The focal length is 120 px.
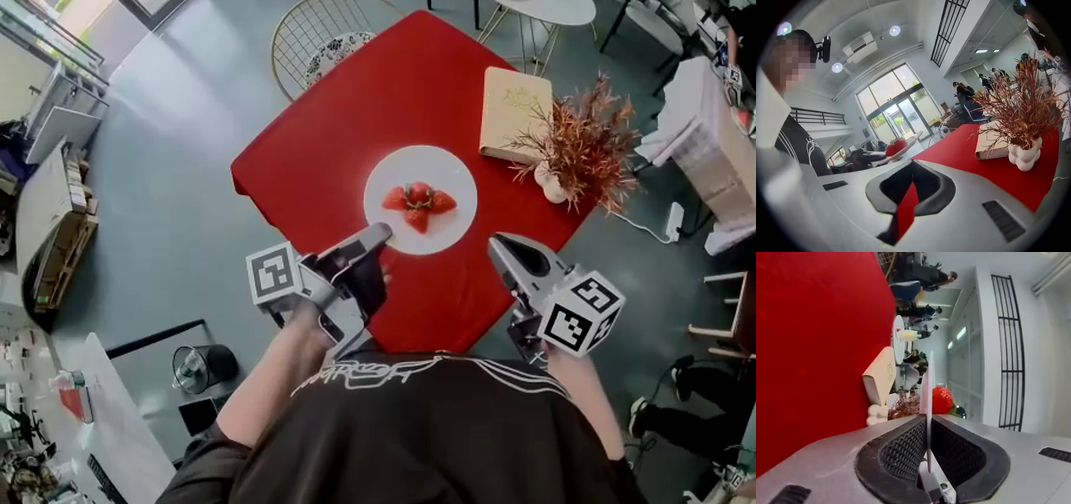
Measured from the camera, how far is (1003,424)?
112.86 inches

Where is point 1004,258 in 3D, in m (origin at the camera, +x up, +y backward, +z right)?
(3.176, -1.894, 2.475)

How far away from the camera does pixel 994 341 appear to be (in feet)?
8.609

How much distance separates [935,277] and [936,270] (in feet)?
0.733

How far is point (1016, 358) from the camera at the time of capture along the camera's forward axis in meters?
2.697

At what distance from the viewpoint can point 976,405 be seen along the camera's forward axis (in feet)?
11.282

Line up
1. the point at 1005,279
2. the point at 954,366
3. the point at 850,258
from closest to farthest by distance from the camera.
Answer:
the point at 850,258 < the point at 1005,279 < the point at 954,366

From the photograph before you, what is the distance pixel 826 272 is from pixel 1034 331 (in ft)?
14.841

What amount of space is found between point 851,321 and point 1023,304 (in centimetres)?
457.0

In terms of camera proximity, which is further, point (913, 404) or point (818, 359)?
point (913, 404)

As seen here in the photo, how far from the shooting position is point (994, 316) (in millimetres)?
2576

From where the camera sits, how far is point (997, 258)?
1.973 meters

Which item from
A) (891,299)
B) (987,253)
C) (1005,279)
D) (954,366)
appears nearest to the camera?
(891,299)

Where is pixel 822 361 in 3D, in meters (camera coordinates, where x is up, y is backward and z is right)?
(0.028, -0.233, -0.191)

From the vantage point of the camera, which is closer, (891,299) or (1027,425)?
(891,299)

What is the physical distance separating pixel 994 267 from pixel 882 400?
4.518 m

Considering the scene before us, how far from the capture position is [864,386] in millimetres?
425

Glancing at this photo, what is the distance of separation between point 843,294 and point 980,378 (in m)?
3.645

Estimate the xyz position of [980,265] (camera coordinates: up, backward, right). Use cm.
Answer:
(321.1, -237.5, 192.1)

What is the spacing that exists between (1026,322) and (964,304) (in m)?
2.736

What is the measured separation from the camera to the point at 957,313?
16.239ft

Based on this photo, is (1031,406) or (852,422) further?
(1031,406)

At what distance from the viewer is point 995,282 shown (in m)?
2.574
